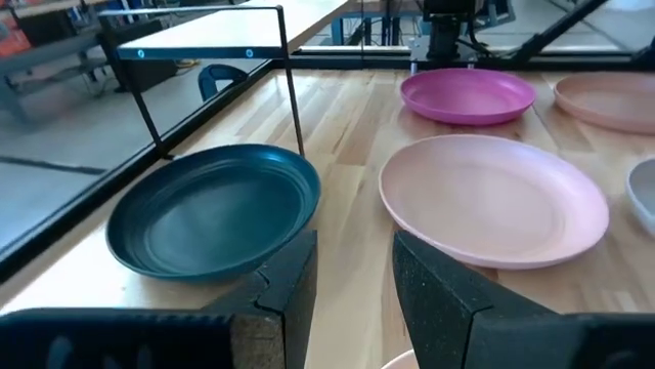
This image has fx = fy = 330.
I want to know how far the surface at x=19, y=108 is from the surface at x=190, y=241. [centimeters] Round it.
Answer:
Somewhere around 363 centimeters.
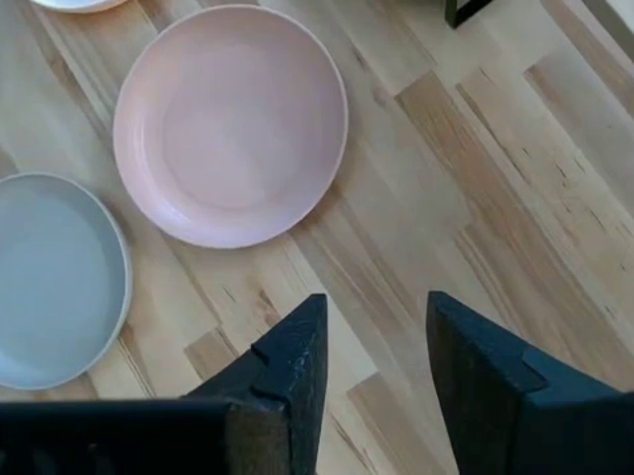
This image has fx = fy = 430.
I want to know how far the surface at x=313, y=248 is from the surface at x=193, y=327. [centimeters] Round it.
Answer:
Somewhere around 12 centimeters.
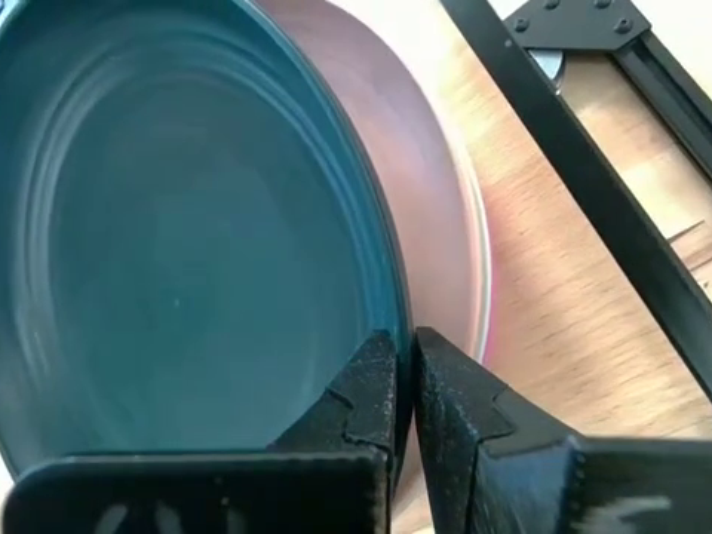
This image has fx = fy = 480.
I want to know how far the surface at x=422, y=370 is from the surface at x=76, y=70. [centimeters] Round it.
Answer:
Somewhere around 16 centimeters.
